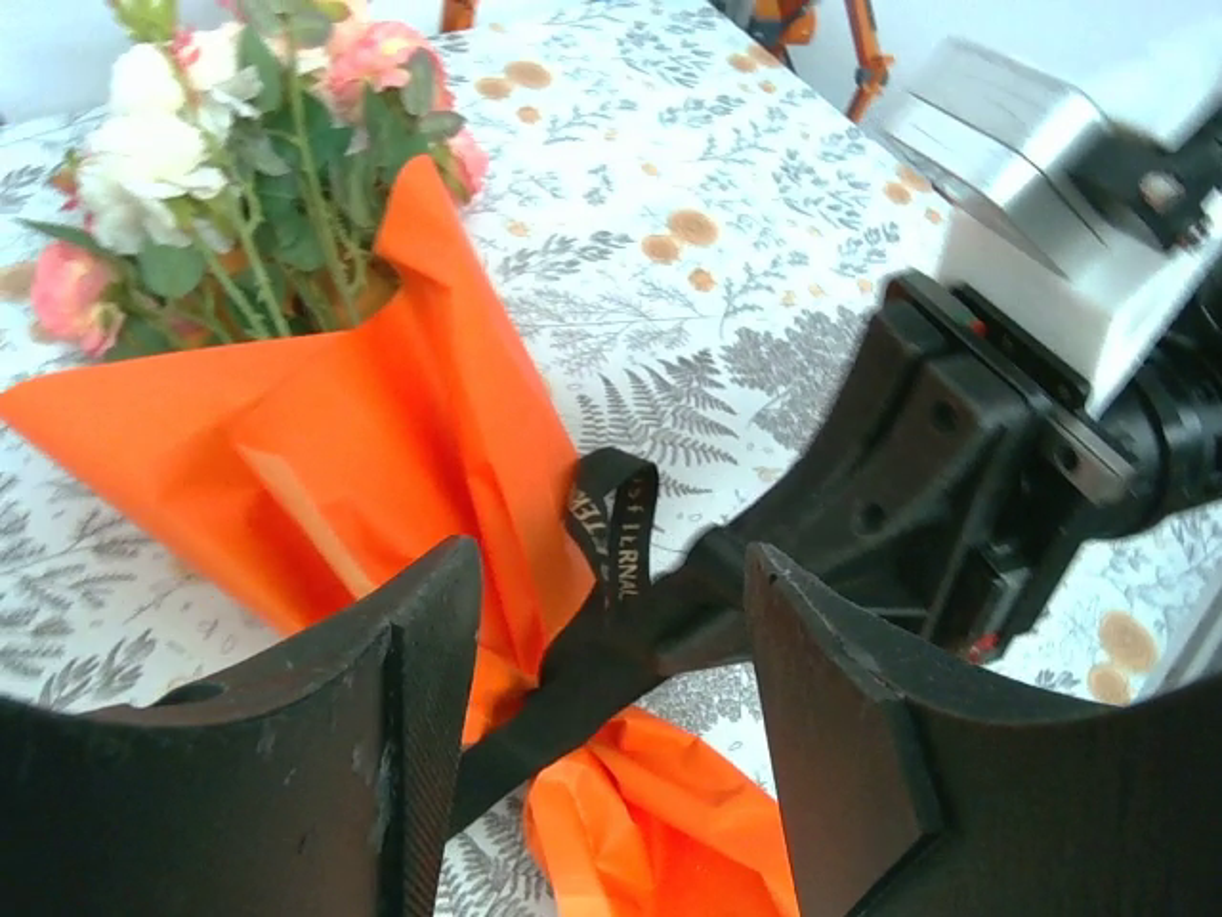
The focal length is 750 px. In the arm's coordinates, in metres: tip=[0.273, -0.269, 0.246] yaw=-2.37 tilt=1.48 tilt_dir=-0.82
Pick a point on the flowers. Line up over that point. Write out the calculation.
Flowers: pixel (249, 153)
Where the gripper would land: (508, 759)
Gap right in the image ≈ -0.166 m
Gap up in the image ≈ 0.281 m
Image right, in the arm's axes = (cos(yaw), sin(yaw)) = (cos(-2.37), sin(-2.37)) = (-0.717, -0.697)
Image up, in the arm's axes = (-sin(yaw), cos(yaw)) = (0.697, -0.717)
Move = gap right × image right + gap up × image up = -0.166 × (-0.717, -0.697) + 0.281 × (0.697, -0.717) = (0.315, -0.086) m
New position = tip + move = (0.273, -0.269) + (0.315, -0.086) = (0.588, -0.355) m
Distance to move = √(0.315² + (-0.086)²) = 0.327 m
Lined up before the move (within 0.02 m)? 0.327 ≥ 0.02, so no
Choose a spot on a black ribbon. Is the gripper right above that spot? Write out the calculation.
Black ribbon: pixel (613, 533)
Where the gripper would land: (508, 759)
Gap right in the image ≈ 0.030 m
Gap up in the image ≈ 0.078 m
Image right, in the arm's axes = (cos(yaw), sin(yaw)) = (cos(-2.37), sin(-2.37)) = (-0.717, -0.697)
Image up, in the arm's axes = (-sin(yaw), cos(yaw)) = (0.697, -0.717)
Move = gap right × image right + gap up × image up = 0.030 × (-0.717, -0.697) + 0.078 × (0.697, -0.717) = (0.033, -0.077) m
New position = tip + move = (0.273, -0.269) + (0.033, -0.077) = (0.306, -0.346) m
Distance to move = √(0.033² + (-0.077)²) = 0.084 m
Lined up (within 0.02 m)? 0.084 ≥ 0.02, so no
